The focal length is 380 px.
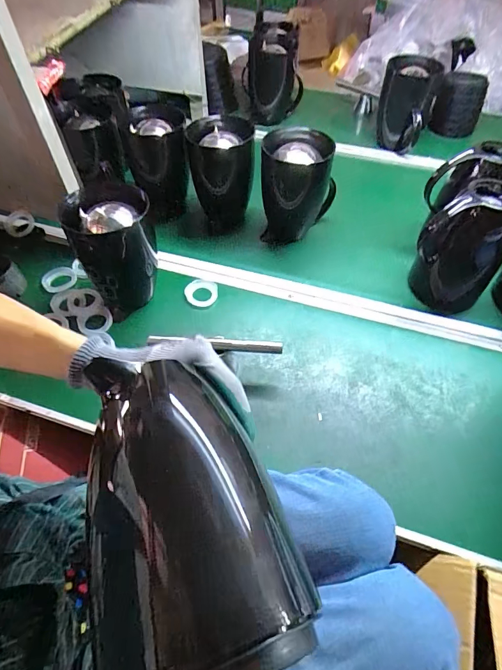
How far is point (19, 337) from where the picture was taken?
1.090 ft

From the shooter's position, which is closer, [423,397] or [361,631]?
[361,631]

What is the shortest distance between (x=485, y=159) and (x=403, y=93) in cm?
40.9

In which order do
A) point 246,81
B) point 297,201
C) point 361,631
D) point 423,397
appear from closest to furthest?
point 361,631
point 423,397
point 297,201
point 246,81

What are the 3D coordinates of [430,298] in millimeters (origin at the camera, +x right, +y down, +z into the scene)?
(333, -67, 710)

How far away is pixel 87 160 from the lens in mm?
773

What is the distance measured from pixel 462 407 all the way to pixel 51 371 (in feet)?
1.810

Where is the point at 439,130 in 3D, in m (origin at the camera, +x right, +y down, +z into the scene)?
(0.547, -0.595, 1.117)

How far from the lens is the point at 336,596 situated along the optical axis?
0.346m

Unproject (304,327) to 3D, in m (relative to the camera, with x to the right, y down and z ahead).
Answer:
(0.093, -0.014, 0.668)

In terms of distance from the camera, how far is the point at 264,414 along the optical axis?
57.8 cm

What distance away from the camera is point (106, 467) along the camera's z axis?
33.5cm

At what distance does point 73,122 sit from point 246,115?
2.438ft

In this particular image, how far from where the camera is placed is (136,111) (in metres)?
0.746

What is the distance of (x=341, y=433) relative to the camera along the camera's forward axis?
1.815ft

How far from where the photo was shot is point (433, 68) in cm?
87.5

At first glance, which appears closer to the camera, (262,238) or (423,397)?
(423,397)

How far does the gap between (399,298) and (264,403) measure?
34.4 centimetres

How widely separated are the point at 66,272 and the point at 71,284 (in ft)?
0.085

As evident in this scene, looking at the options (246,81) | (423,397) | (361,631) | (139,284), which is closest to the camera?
(361,631)

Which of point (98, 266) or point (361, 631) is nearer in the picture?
point (361, 631)

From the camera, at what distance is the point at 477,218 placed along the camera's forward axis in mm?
591

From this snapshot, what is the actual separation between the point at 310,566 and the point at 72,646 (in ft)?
0.713
